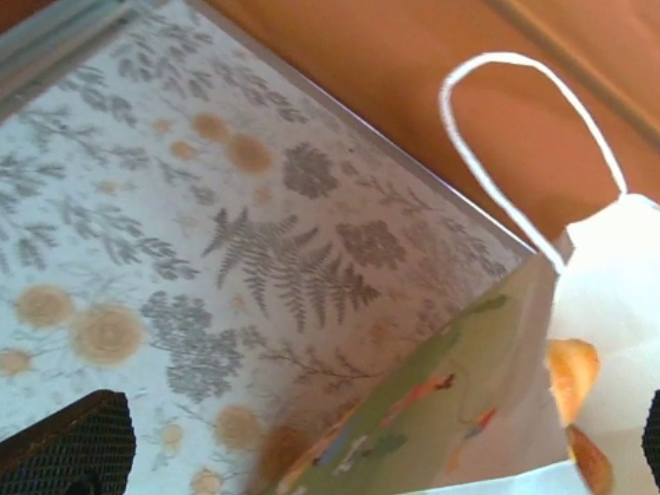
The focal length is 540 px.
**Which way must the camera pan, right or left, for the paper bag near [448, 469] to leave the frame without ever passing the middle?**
Left.

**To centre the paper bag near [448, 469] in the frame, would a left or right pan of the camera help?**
Right.

